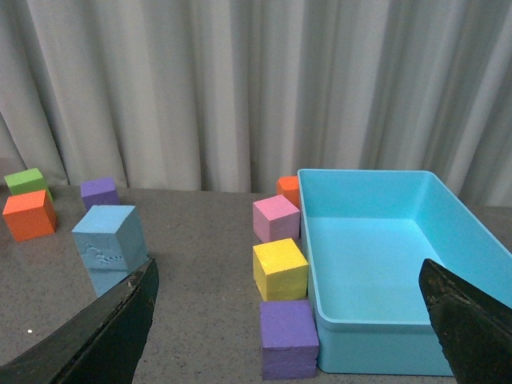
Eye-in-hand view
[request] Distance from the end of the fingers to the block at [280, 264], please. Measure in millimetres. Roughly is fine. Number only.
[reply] 323
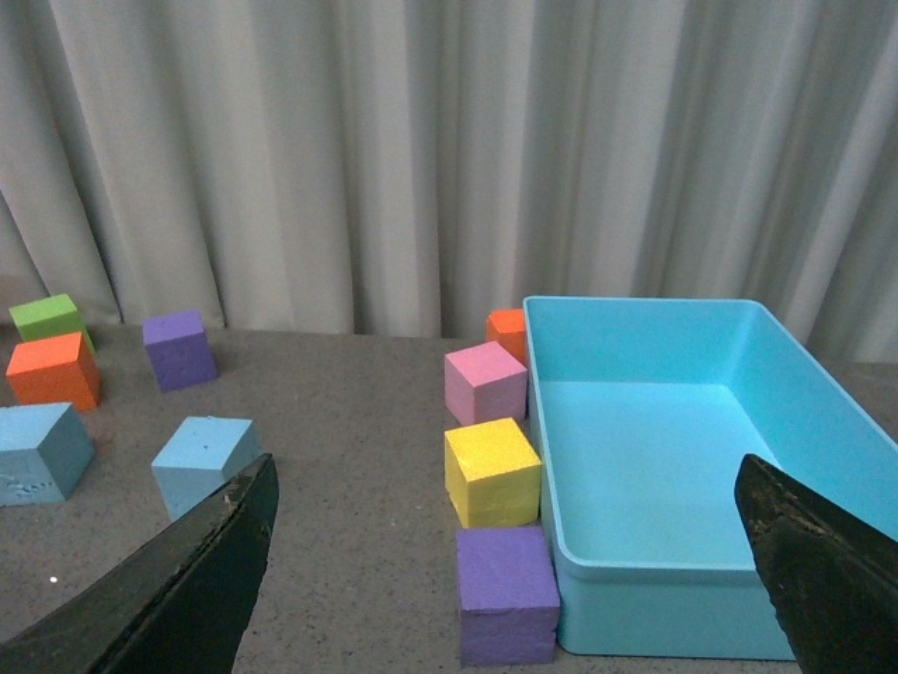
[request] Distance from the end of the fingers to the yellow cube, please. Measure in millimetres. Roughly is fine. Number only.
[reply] 322
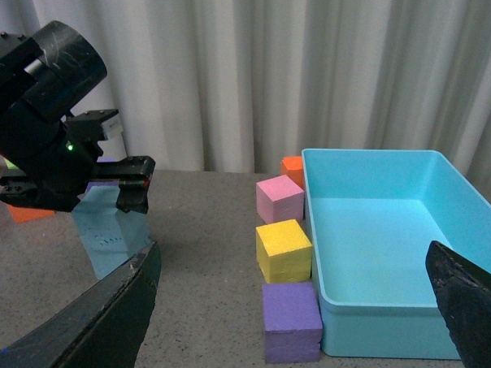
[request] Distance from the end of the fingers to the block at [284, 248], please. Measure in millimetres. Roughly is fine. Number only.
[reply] 319
